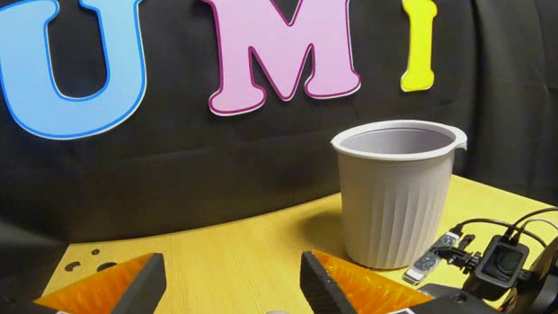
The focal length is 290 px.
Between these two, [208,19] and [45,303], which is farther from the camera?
[208,19]

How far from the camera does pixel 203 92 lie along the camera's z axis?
18.42 inches

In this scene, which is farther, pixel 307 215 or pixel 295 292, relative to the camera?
pixel 307 215

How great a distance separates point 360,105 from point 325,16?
0.228m

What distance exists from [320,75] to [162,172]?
371 mm

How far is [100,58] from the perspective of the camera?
366mm

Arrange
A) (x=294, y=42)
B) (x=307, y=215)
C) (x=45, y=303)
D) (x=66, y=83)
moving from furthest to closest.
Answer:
(x=307, y=215) → (x=294, y=42) → (x=66, y=83) → (x=45, y=303)

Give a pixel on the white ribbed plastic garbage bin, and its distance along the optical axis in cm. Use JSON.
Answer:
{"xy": [398, 192], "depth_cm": 40.3}

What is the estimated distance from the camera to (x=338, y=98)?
57.6cm

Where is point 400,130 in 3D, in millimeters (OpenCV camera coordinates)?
(232, -51, 509)

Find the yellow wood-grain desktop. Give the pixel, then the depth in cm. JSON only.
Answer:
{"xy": [205, 300], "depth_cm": 44.1}

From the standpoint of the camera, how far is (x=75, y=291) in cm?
8.3

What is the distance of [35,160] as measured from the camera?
379mm

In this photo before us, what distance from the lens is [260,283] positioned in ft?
1.610

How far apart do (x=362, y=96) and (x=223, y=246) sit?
0.474 m

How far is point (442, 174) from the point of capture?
0.385 m

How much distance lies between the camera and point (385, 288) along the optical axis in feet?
0.341

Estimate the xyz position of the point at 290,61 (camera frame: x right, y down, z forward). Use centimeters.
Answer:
(2.6, -19.7, 50.3)

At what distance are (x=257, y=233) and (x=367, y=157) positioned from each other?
1.150 feet
